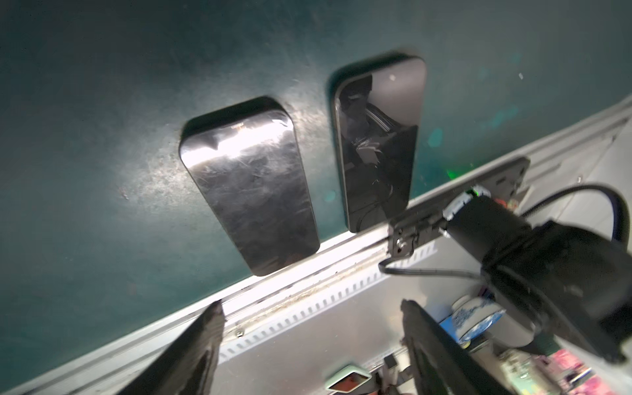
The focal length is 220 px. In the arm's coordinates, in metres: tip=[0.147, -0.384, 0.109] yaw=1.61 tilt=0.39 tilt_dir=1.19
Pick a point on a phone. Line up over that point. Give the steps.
Phone: at (378, 97)
Where the gripper would land: (265, 189)
Gap right in the image ≈ 0.084 m
Gap up in the image ≈ 0.057 m
Image right, in the arm's axes = (cos(yaw), sin(yaw)) = (cos(1.61), sin(1.61)) = (-0.039, 0.999)
Image up, in the arm's axes = (-sin(yaw), cos(yaw)) = (-0.999, -0.039)
Move = gap right * image right + gap up * image up = 0.084 * (-0.039, 0.999) + 0.057 * (-0.999, -0.039) = (-0.060, 0.082) m
New position = tip + move = (0.147, -0.384) + (-0.060, 0.082) = (0.087, -0.302) m
Distance to move = sqrt((-0.060)^2 + 0.082^2) = 0.102 m
Lined up before moving (within 0.02 m)? 0.102 >= 0.02, so no
